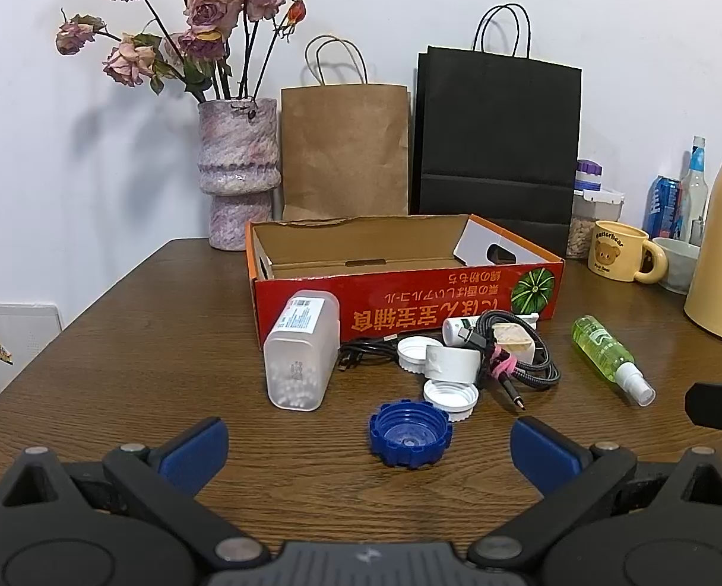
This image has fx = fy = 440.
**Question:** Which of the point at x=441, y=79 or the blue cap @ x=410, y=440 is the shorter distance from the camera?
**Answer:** the blue cap @ x=410, y=440

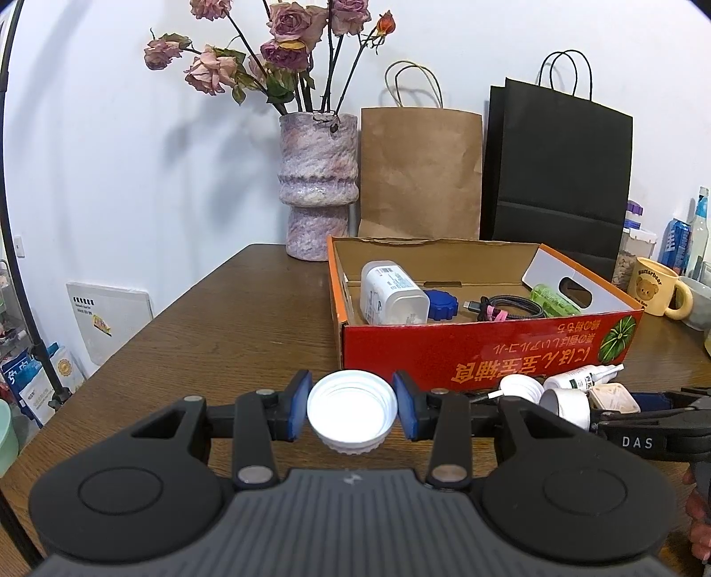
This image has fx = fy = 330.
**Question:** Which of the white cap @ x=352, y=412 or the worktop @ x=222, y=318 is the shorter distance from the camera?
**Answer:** the white cap

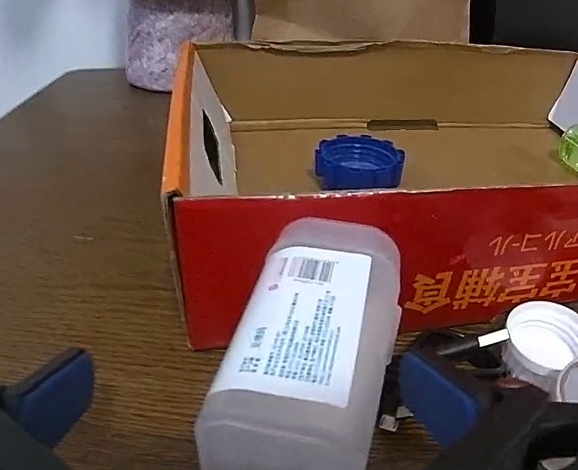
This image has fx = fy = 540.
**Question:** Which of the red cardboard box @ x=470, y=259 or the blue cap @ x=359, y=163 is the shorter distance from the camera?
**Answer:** the red cardboard box

